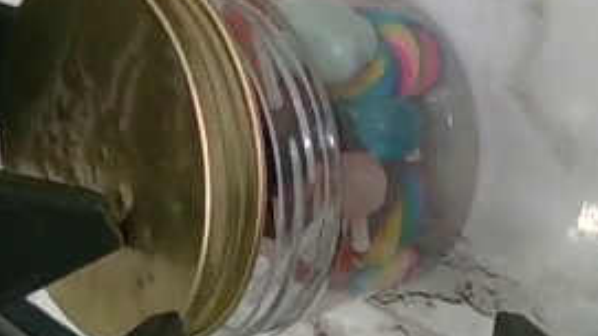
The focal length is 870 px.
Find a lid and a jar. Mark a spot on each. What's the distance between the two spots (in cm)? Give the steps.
Lid: at (129, 91), depth ≈ 16.5 cm
Jar: at (274, 135), depth ≈ 15.9 cm
Offset across the image ≈ 3.0 cm
Depth offset = 16.5 - 15.9 = 0.6 cm
Total distance = sqrt(offset across the image^2 + depth offset^2) = sqrt(3.0^2 + 0.6^2) = 3.1 cm
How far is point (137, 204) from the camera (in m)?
0.170
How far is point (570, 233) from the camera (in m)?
0.194
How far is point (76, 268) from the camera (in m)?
0.174
